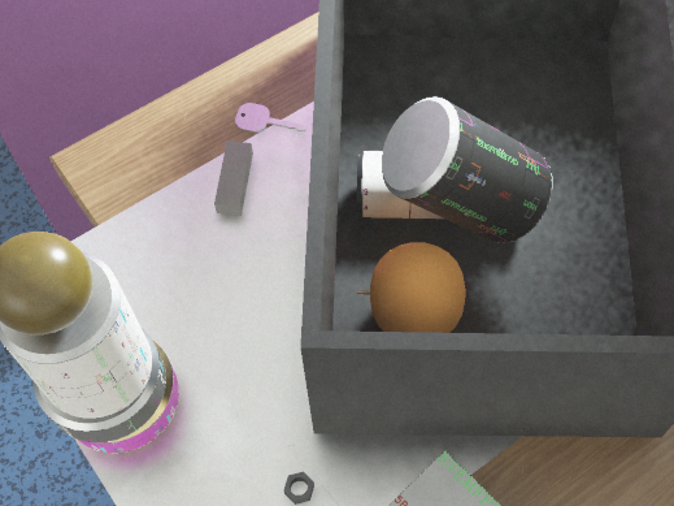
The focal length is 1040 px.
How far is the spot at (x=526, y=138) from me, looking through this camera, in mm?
878
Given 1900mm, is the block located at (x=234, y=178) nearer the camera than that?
yes
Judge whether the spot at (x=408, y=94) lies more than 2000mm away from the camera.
no
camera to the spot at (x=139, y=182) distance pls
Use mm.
871
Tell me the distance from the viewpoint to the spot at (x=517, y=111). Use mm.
891
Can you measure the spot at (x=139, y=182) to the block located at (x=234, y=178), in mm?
82
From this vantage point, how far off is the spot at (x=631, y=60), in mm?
828
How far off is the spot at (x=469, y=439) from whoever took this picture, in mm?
763
